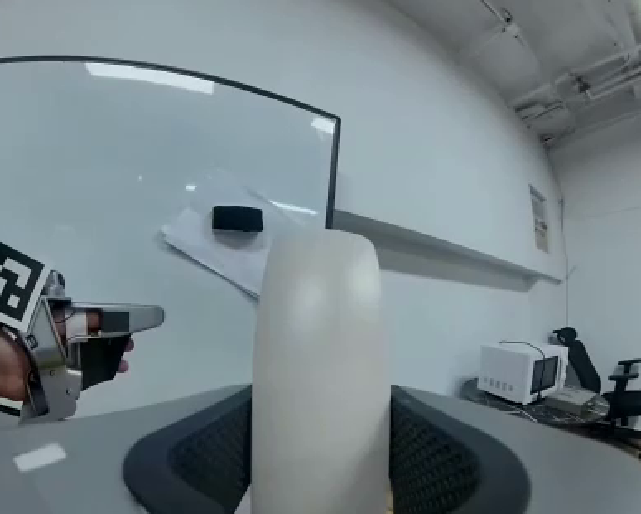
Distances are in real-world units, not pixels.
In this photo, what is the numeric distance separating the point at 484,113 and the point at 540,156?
1.165 m

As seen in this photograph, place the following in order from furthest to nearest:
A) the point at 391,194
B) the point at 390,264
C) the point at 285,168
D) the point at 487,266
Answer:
the point at 487,266
the point at 390,264
the point at 391,194
the point at 285,168

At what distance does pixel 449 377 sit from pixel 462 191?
3.414 ft

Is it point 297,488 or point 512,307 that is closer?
point 297,488

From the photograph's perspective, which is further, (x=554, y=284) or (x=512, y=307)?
(x=554, y=284)

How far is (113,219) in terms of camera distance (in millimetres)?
452

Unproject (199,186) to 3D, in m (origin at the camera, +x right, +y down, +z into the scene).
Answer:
(-0.277, -0.163, 0.540)

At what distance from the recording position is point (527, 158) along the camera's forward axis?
1817 mm

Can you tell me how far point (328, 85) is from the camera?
95.3cm

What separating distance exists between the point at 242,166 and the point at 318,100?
55.1 cm

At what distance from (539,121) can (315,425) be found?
3.298 metres

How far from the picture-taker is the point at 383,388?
8.1 centimetres

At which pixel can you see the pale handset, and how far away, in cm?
(318, 417), 7.2 cm

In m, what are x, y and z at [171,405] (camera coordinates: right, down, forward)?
(-0.048, 0.046, 0.065)

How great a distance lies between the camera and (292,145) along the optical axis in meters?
0.655

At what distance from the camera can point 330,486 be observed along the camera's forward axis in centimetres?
6.4

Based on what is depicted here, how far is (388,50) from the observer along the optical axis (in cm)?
118.7

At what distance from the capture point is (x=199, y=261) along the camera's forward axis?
0.520m
